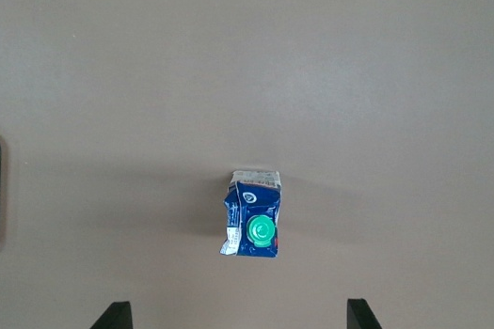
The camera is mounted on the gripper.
How far does the hand have to reach forward to get level with the green cap at x=260, y=226 in cm? Roughly is fine. Leave out the unit.
25
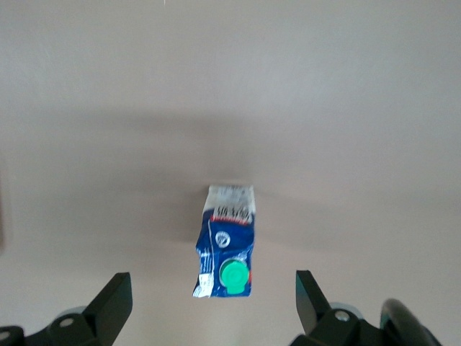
How far does the hand have to reach forward to get level with the green cap at x=234, y=273 in cm? Roughly is fine. Leave out the unit.
13
